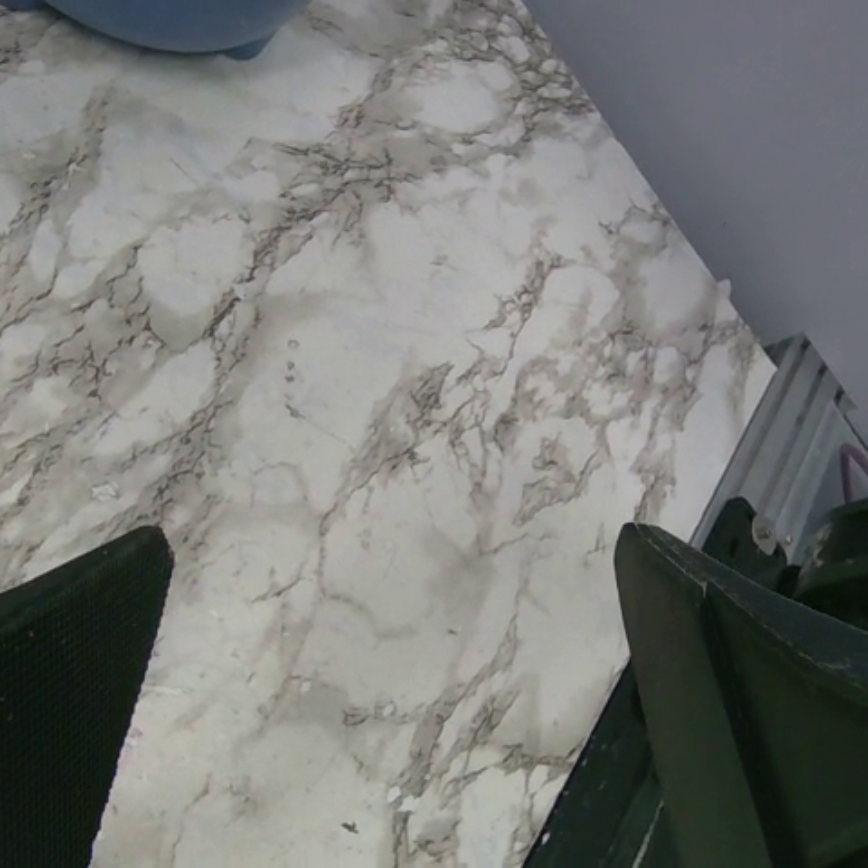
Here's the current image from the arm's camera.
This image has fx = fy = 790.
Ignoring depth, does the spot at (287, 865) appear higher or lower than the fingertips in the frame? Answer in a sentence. In the frame, the spot at (287, 865) appears lower than the fingertips.
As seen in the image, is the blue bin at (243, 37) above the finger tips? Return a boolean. True.
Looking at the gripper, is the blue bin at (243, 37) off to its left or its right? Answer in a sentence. To grasp the blue bin, the jaws have to slide left.
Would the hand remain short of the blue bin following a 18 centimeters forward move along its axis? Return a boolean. true
